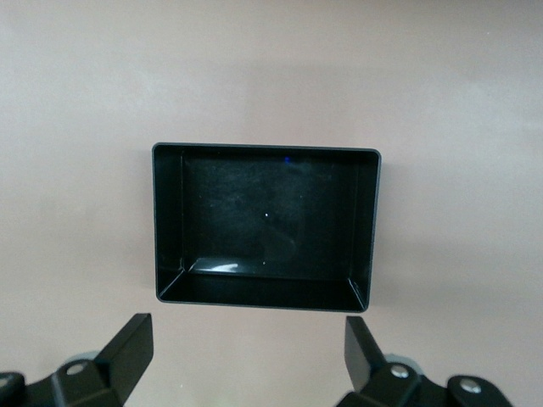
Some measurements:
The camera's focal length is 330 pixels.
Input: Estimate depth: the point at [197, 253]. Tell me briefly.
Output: Maybe 0.584 m.
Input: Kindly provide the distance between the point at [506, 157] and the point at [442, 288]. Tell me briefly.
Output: Straight line: 0.245 m.
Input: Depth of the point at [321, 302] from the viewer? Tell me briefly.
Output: Roughly 0.496 m from the viewpoint.
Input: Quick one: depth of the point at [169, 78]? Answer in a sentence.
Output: That's 0.545 m.
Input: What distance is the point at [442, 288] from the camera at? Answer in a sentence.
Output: The camera is 0.574 m from the point at [442, 288].
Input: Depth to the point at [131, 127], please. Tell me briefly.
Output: Maybe 0.562 m.
